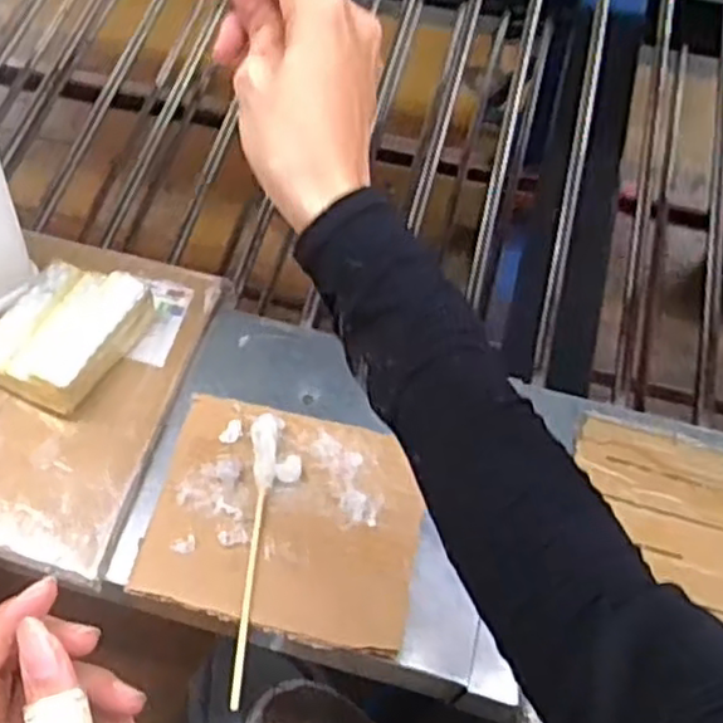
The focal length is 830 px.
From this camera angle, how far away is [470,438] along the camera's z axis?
1.185ft

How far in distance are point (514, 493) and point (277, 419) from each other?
0.264 meters

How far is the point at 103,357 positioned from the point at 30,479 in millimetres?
100

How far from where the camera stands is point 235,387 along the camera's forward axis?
0.621m

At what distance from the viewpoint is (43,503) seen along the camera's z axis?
1.709 feet

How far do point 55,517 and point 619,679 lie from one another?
36.3cm

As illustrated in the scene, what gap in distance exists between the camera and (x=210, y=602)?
504 mm

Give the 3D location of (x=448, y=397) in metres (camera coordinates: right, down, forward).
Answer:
(0.033, 0.018, 0.365)

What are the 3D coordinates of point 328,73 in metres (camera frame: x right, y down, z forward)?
(-0.018, -0.120, 0.385)

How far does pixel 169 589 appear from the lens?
0.507 meters

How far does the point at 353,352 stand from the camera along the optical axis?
38.8cm

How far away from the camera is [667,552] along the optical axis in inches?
23.41

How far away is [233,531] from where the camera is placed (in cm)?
53.4

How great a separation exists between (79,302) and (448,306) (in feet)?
1.075

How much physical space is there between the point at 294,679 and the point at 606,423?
1.077 feet

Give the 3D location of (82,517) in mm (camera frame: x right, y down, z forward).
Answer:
(-185, 103, 518)

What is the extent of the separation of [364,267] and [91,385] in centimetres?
27.3

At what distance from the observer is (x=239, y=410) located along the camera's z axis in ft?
1.952
